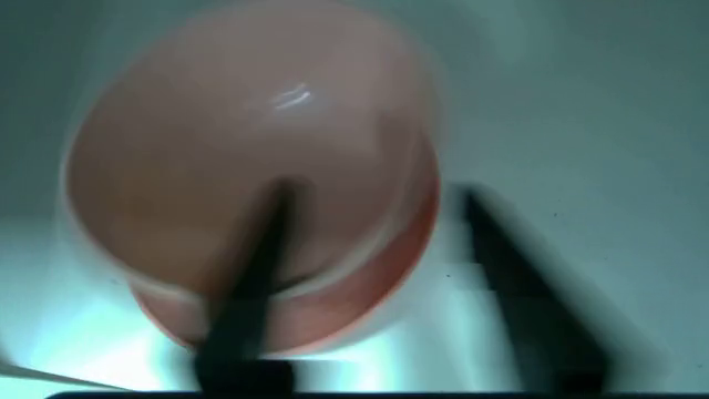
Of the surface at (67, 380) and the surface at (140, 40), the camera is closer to the surface at (67, 380).
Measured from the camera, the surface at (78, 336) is 18.0 cm away.
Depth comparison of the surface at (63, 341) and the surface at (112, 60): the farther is the surface at (112, 60).
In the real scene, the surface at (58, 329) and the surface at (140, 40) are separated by 22.4 cm, point to point.
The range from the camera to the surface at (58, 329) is 18.4 cm.
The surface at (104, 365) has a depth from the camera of 17.1 cm.
